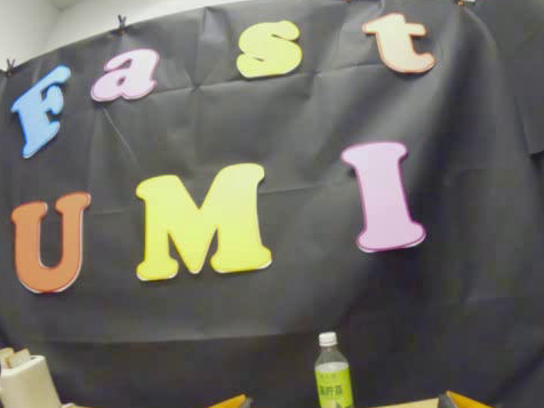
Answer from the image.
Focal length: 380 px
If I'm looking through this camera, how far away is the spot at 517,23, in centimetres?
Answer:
roughly 80.4 centimetres
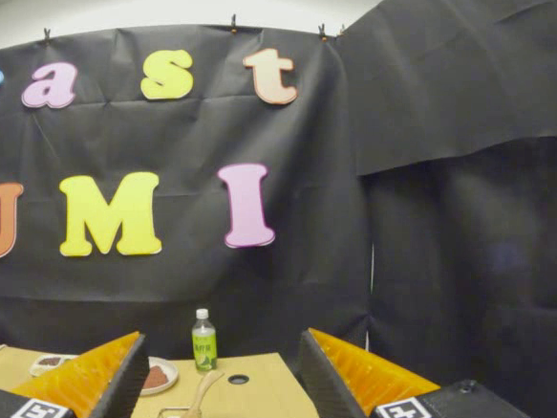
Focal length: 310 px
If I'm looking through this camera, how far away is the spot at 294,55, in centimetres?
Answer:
roughly 116.0 centimetres
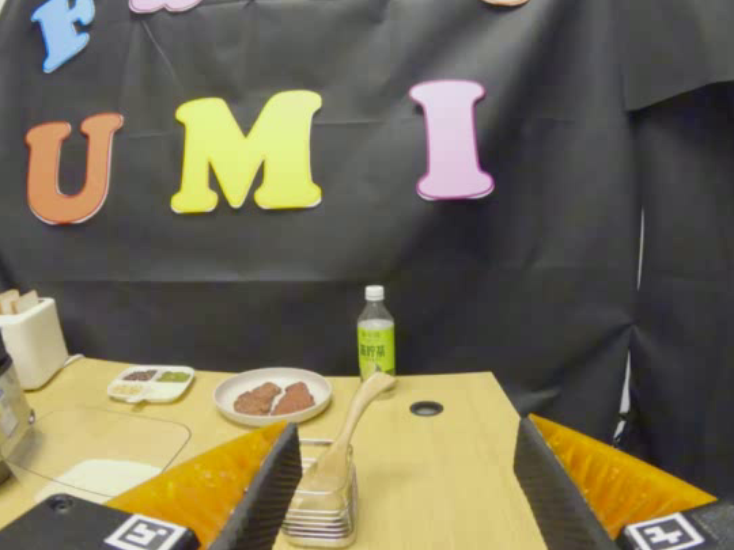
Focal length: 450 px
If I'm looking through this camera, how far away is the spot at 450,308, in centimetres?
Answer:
roughly 98.2 centimetres
